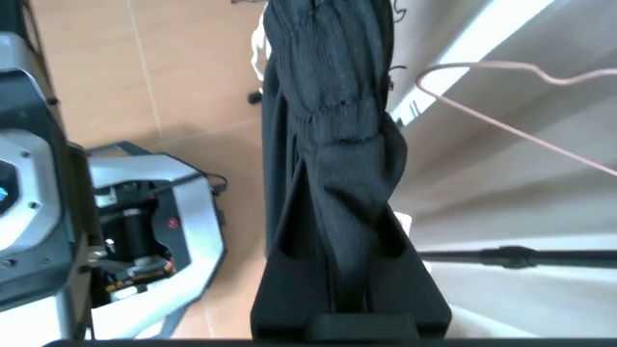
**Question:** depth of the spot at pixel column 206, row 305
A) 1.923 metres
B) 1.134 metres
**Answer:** B) 1.134 metres

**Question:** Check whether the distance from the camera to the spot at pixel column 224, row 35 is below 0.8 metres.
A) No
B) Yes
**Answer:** A) No

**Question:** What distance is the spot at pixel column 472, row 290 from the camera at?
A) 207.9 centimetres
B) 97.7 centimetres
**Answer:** B) 97.7 centimetres

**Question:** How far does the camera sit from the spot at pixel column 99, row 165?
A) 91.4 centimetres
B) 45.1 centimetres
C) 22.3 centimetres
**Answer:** A) 91.4 centimetres

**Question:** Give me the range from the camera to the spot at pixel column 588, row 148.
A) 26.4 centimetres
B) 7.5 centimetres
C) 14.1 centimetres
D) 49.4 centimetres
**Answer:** D) 49.4 centimetres

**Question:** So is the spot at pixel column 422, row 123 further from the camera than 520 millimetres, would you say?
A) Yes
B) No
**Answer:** A) Yes

